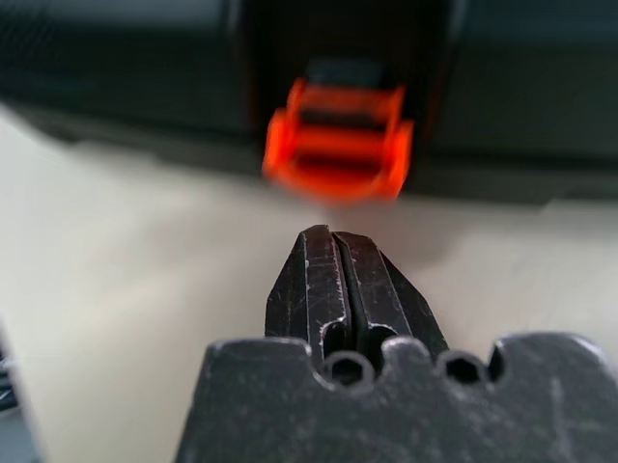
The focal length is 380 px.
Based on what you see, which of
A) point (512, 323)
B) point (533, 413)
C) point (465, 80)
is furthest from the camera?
point (512, 323)

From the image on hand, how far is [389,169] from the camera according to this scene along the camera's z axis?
7.4cm

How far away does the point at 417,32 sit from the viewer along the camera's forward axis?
70 millimetres

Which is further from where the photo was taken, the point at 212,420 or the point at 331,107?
the point at 331,107

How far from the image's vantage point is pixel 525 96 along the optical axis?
0.231 feet

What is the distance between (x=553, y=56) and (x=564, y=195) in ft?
0.116

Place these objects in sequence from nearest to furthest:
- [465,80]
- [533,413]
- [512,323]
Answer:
[533,413] → [465,80] → [512,323]

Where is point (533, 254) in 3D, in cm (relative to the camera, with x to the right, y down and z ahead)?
(5.9, 0.7, 9.9)

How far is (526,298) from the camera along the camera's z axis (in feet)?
0.316

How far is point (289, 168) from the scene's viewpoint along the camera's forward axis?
2.99 inches

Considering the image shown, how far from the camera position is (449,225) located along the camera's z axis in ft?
0.321

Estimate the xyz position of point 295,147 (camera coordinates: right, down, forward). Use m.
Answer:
(-0.002, -0.016, 0.076)

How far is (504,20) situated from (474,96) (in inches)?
0.50

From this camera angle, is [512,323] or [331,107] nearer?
[331,107]

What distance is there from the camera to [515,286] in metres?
0.097

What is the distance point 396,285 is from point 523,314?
4.7 cm

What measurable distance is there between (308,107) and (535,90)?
41 millimetres

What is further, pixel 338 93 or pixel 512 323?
pixel 512 323

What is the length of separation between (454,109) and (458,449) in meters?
0.057

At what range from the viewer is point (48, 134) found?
0.406 feet

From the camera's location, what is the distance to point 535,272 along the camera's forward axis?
0.321 ft

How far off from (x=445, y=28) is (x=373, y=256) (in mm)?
43

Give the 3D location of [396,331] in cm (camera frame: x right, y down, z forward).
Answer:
(1.4, 1.6, 6.0)
